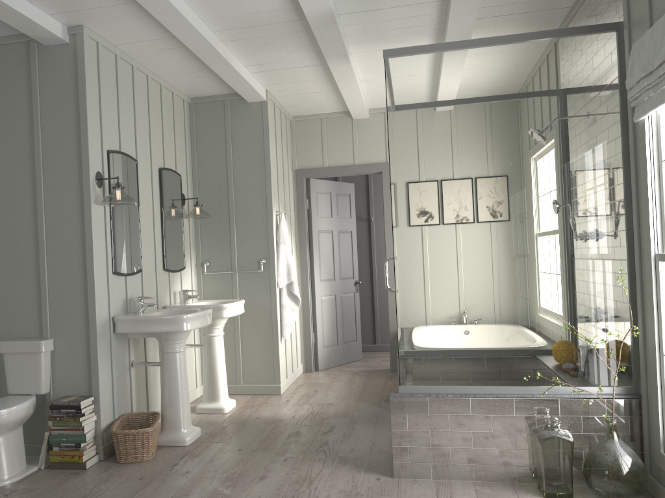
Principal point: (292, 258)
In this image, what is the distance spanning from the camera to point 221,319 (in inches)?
185

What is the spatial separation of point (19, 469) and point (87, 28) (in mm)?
2784

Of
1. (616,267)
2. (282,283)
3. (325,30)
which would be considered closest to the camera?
(616,267)

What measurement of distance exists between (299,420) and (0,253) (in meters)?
2.42

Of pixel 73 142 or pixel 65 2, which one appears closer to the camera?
pixel 65 2

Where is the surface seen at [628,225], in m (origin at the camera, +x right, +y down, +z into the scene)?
(1.71, -0.16, 2.91)

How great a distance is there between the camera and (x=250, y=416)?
4.53 meters

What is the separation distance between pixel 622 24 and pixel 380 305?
190 inches

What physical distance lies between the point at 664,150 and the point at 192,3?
104 inches

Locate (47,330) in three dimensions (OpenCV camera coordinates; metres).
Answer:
(-1.59, 0.47, 3.72)

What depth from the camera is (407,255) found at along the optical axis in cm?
316

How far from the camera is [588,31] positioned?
2947 millimetres

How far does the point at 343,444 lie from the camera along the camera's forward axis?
3753 mm

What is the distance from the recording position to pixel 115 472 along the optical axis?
11.3 feet

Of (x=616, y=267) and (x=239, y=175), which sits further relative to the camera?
(x=239, y=175)

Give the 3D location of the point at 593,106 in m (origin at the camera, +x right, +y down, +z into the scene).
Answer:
(1.55, -0.78, 2.96)

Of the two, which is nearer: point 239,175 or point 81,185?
point 81,185

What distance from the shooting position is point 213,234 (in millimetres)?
5352

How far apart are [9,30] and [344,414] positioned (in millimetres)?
3576

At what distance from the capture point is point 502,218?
3.06 m

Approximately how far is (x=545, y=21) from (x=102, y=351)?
12.2 feet

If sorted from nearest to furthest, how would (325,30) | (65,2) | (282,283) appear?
(65,2) → (325,30) → (282,283)

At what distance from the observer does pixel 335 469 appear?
10.9ft
